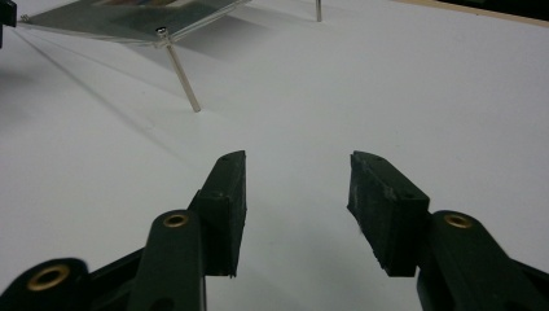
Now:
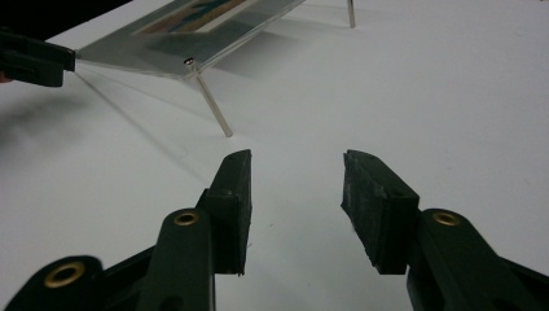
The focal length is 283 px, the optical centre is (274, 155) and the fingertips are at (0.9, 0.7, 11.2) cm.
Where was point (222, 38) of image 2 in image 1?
[195, 12]
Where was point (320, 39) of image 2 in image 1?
[287, 29]
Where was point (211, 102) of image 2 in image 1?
[181, 75]
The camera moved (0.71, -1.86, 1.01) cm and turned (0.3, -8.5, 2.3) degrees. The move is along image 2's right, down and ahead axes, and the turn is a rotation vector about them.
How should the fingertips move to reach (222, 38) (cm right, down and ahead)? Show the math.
In image 1: (195, 12)
Lens distortion: small
With the camera's turn undone = (195, 12) rotated by (-0.3, 8.5, -2.3) degrees = (234, 21)
Shift in y = 21 - 38 = -17 px
Pixels from centre = 21 - 155 = -134 px
Depth = (focal length * move down - pixels from centre * move ahead) / shift = (283 * (-1.86) - (-134) * 1.01) / (-17) = (-526.38 - (-135.34)) / (-17) = -391.04 / (-17) = 23.0 cm
Right of the camera = (x - centre x) * depth / focal length = (222 - 274) * 23.0 / 283 = -4.2 cm
Down from the camera = (y - centre y) * depth / focal length = (38 - 155) * 23.0 / 283 = -9.5 cm
Offset = (right, down, depth) - fingertips = (-4.2, -9.5, 23.0) - (0.9, 0.7, 11.2) = (-5.1, -10.2, 11.8) cm
Is that point where the fingertips would close? no
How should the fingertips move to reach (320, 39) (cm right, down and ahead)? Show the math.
In image 1: (287, 29)
Lens distortion: small
With the camera's turn undone = (287, 29) rotated by (-0.3, 8.5, -2.3) degrees = (324, 27)
Shift in y = 27 - 39 = -12 px
Pixels from centre = 27 - 155 = -128 px
Depth = (focal length * move down - pixels from centre * move ahead) / shift = (283 * (-1.86) - (-128) * 1.01) / (-12) = (-526.38 - (-129.28)) / (-12) = -397.1 / (-12) = 33.1 cm
Right of the camera = (x - centre x) * depth / focal length = (320 - 274) * 33.1 / 283 = 5.4 cm
Down from the camera = (y - centre y) * depth / focal length = (39 - 155) * 33.1 / 283 = -13.6 cm
Offset = (right, down, depth) - fingertips = (5.4, -13.6, 33.1) - (0.9, 0.7, 11.2) = (4.5, -14.3, 21.9) cm
Is that point where the fingertips would close? no
